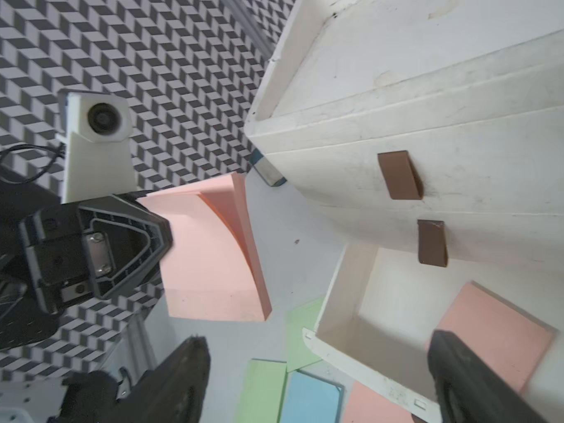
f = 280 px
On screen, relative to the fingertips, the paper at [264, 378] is lower.
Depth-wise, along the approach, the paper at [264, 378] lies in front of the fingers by 16 centimeters.
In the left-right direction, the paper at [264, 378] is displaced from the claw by 4 centimeters left.
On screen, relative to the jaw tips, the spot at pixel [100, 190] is higher.
